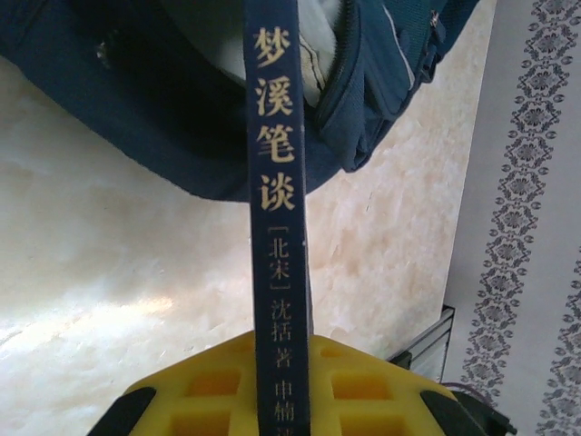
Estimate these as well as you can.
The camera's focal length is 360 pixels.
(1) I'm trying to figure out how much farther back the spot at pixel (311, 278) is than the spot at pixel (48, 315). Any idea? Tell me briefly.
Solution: 0.156 m.
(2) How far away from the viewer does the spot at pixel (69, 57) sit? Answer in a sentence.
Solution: The camera is 0.114 m from the spot at pixel (69, 57).
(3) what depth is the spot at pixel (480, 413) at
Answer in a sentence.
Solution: The spot at pixel (480, 413) sits about 0.391 m away.
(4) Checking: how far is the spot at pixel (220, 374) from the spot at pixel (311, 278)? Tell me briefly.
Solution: About 0.260 m, straight-line.
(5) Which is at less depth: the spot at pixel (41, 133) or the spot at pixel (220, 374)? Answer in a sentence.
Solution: The spot at pixel (220, 374) is the nearer one.
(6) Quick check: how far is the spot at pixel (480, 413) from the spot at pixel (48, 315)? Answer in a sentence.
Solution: The distance is about 0.432 m.
